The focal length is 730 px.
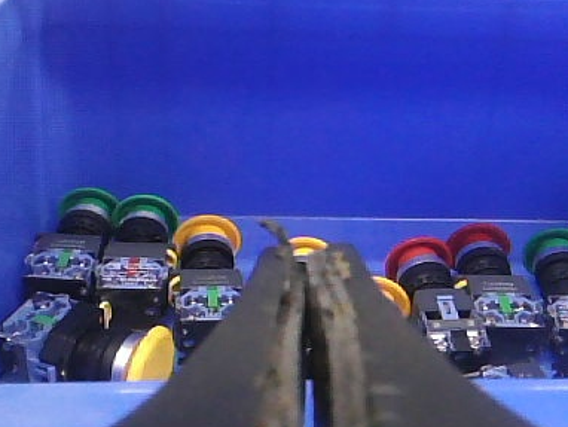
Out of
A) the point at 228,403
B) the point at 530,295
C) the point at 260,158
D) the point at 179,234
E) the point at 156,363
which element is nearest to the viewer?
the point at 228,403

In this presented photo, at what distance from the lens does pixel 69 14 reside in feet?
1.314

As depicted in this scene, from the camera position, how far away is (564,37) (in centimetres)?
42.1

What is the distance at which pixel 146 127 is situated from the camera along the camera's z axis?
440 mm

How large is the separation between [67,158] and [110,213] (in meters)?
0.043

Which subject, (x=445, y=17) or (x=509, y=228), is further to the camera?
(x=509, y=228)

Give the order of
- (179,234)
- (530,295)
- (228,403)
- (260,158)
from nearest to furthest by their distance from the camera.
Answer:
(228,403) → (530,295) → (179,234) → (260,158)

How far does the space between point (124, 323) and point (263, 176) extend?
0.425 feet

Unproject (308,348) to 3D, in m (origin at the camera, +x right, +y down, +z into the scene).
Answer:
(0.004, 0.020, 0.114)

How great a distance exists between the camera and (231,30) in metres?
0.410

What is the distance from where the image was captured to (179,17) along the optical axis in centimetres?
40.5

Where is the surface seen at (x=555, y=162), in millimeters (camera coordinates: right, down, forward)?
(175, -33, 468)

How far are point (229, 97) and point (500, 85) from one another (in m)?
0.165

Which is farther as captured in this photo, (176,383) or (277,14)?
(277,14)

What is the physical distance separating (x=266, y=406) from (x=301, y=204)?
39.9 cm

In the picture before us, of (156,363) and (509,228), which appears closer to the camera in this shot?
(156,363)

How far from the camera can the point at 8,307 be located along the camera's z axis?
370mm

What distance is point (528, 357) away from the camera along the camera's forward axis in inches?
14.94

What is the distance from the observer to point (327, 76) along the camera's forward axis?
0.427 m

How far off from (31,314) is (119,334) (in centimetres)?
4.5

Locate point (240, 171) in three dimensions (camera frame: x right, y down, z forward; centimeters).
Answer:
(-2.8, -2.6, 46.0)

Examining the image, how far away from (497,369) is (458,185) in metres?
0.158

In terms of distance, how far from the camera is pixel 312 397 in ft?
0.407
